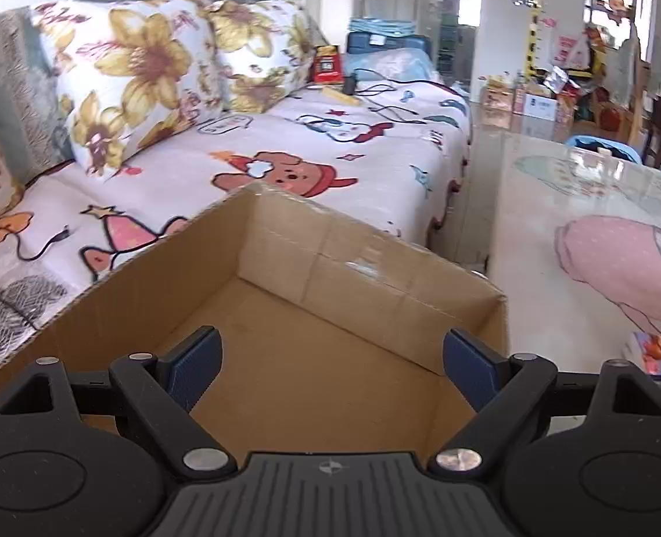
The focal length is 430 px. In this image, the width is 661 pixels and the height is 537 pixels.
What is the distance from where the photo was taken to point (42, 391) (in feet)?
0.261

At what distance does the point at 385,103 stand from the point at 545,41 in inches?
110.17

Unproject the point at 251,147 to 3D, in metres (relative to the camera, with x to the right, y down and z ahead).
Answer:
(-0.170, -0.255, 0.889)

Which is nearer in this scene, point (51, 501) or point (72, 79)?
point (51, 501)

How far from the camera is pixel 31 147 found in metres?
0.693

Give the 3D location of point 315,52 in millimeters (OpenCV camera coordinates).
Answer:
(-65, -864, 1594)

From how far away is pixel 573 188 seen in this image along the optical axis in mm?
567

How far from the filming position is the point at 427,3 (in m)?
3.451

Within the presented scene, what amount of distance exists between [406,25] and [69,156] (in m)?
1.493

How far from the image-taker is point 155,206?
614mm

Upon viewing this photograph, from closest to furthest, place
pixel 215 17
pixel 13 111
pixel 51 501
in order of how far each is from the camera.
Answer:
1. pixel 51 501
2. pixel 13 111
3. pixel 215 17

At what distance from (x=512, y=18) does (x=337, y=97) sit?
112.38 inches

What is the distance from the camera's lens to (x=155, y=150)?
809 millimetres

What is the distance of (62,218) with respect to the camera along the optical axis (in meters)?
0.531

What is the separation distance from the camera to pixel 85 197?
599 millimetres

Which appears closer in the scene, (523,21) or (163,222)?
(163,222)

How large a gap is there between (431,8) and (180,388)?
4371 mm

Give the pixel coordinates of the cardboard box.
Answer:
[371,268]
